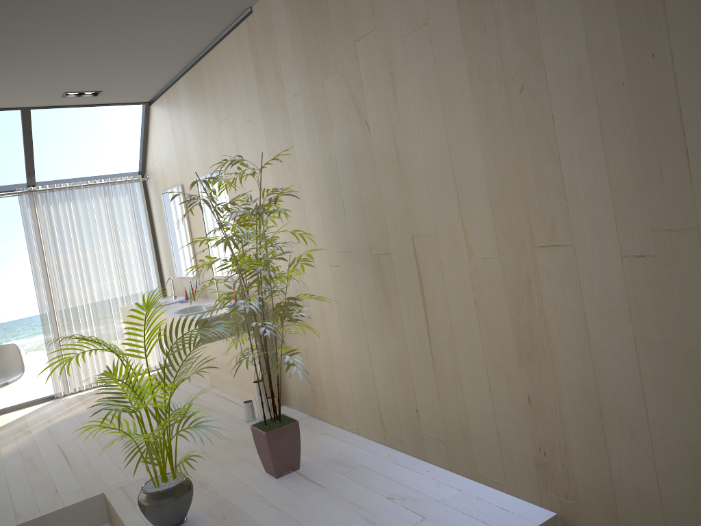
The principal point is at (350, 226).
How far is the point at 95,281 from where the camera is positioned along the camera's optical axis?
6.20 meters

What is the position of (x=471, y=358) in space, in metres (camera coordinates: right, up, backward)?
(0.54, -0.59, -2.72)

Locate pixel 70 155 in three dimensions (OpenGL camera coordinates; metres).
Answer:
(-7.14, 1.81, -15.46)

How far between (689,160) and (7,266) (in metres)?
16.0

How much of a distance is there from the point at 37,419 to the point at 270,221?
301 centimetres

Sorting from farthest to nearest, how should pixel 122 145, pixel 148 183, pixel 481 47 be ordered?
1. pixel 122 145
2. pixel 148 183
3. pixel 481 47

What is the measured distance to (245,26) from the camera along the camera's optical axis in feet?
13.3

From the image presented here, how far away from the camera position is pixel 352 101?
3.17 meters

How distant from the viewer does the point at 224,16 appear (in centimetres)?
402

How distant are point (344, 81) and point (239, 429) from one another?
245cm

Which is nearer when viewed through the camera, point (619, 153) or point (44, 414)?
point (619, 153)

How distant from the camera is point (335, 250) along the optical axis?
11.7 feet

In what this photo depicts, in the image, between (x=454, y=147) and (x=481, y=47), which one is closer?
(x=481, y=47)

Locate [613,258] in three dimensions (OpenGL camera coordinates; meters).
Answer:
(0.89, -0.11, -2.05)

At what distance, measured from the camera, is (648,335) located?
199 centimetres

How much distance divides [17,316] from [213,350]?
11880 millimetres

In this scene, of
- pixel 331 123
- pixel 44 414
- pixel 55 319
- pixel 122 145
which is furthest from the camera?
pixel 122 145

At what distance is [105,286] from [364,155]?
412cm

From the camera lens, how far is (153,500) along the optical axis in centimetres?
279

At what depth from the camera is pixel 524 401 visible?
8.18ft

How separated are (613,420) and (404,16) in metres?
1.87

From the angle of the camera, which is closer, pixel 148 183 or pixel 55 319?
pixel 55 319

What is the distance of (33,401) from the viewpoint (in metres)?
5.89
